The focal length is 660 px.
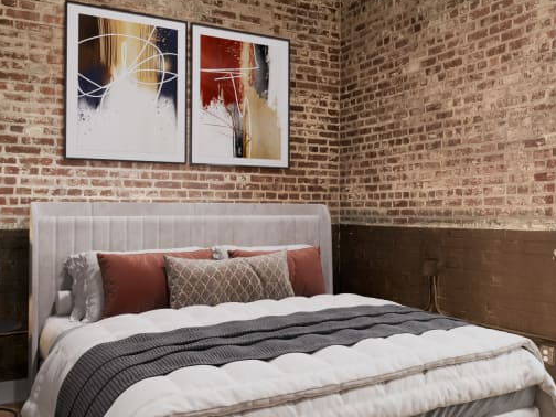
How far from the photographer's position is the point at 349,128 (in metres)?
5.94

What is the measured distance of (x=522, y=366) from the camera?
10.4 ft

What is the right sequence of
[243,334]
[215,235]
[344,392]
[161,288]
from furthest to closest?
[215,235] → [161,288] → [243,334] → [344,392]

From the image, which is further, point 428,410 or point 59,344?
point 59,344

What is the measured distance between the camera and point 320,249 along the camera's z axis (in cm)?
562

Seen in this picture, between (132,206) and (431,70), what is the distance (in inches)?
96.5

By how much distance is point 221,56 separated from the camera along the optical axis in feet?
18.1

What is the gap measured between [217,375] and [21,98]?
306 centimetres

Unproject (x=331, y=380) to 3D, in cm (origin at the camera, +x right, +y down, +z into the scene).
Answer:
(23, 71, 278)

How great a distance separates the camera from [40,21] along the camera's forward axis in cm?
502

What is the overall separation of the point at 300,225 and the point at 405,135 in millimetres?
1180

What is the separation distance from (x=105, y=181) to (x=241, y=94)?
1.29 m

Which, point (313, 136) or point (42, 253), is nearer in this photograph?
point (42, 253)

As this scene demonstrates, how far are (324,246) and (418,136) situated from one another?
1.30 m

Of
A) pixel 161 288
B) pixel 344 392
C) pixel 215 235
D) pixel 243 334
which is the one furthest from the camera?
pixel 215 235

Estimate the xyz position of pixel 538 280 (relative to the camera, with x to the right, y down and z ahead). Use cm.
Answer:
(161, 45, 388)

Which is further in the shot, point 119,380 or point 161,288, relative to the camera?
point 161,288

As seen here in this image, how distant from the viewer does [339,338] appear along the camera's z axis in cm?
332

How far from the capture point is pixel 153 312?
416 cm

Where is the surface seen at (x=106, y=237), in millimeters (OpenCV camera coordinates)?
(-1190, 198, 5027)

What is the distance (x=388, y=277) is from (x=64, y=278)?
2.37 m

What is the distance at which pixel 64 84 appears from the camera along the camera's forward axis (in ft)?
16.7

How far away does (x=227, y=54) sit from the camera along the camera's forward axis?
556 centimetres
